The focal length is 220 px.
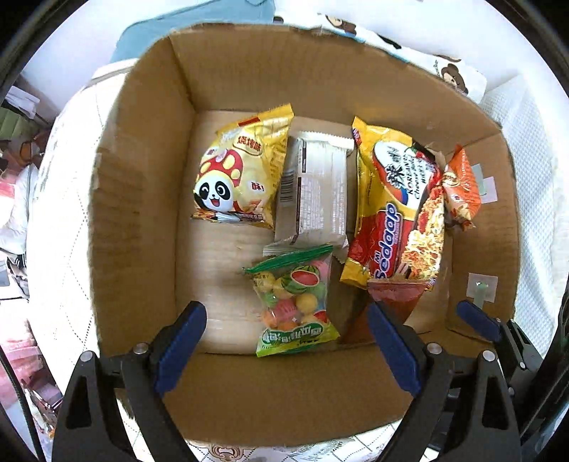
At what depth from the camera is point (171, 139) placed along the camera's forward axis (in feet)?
0.487

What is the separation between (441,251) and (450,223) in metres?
0.038

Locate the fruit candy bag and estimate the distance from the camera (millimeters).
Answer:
[295, 306], 166 millimeters

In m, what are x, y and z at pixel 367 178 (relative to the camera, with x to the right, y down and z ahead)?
(0.077, -0.058, 0.198)

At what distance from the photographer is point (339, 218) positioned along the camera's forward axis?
17.7 centimetres

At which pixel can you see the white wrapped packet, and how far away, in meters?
(317, 188), 0.170 meters

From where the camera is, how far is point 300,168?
0.545 feet

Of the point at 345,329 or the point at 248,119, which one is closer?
the point at 248,119

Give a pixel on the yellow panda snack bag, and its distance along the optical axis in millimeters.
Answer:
[238,185], 134 millimeters

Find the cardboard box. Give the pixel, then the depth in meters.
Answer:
(135, 213), 0.113 meters

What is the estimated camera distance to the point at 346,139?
0.646 feet

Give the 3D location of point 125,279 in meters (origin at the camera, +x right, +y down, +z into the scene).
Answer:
(-0.098, 0.024, 0.102)

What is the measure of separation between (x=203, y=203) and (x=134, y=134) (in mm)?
73

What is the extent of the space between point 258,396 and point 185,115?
24.1 cm

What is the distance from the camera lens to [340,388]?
13.5 centimetres

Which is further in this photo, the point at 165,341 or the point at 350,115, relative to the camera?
the point at 350,115

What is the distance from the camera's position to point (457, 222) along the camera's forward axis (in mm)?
181

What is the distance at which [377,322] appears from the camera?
9.7 centimetres

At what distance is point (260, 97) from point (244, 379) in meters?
0.244

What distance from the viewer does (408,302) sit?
17.1 centimetres

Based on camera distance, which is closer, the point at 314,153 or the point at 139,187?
the point at 139,187
